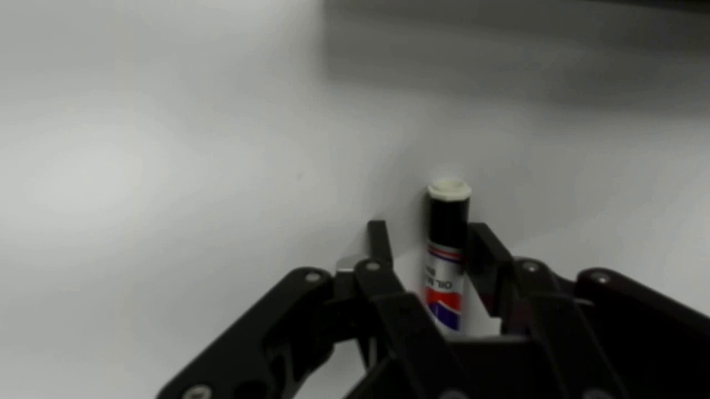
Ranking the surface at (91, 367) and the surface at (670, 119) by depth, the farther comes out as the surface at (91, 367).
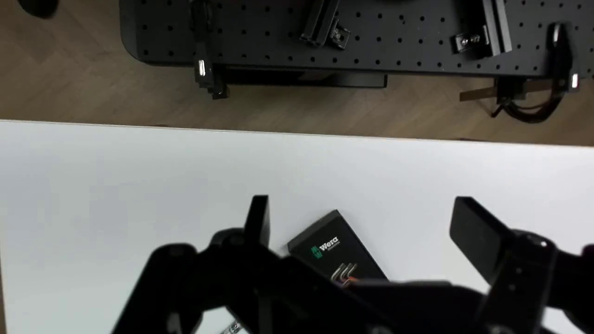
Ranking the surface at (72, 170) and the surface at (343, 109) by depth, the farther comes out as the surface at (343, 109).
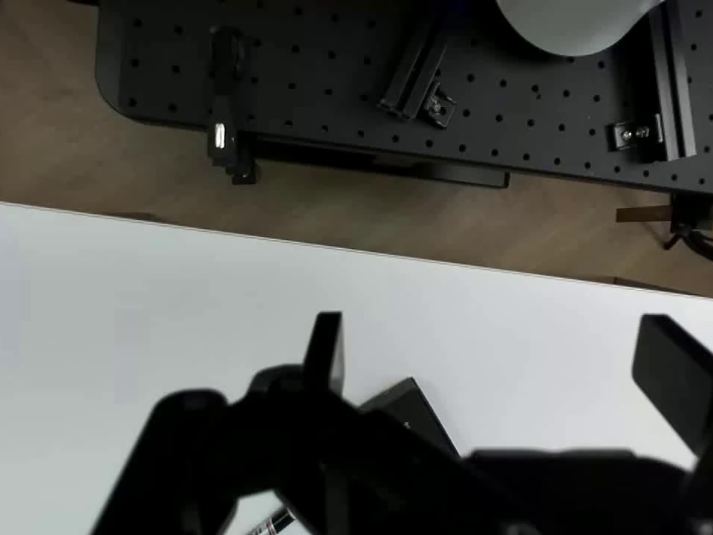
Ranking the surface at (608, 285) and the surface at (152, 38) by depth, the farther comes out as the surface at (608, 285).
